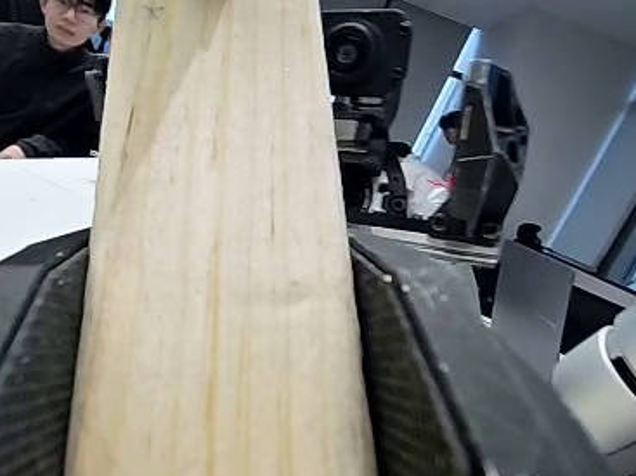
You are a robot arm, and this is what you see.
Comparing the point at column 21, row 274 with the point at column 314, row 97, the object at greater depth is the point at column 314, row 97.
From where the picture was taken, the point at column 179, row 142 is about 3 inches away.
As far as I can tell, the point at column 210, row 319 is 3 inches from the camera.
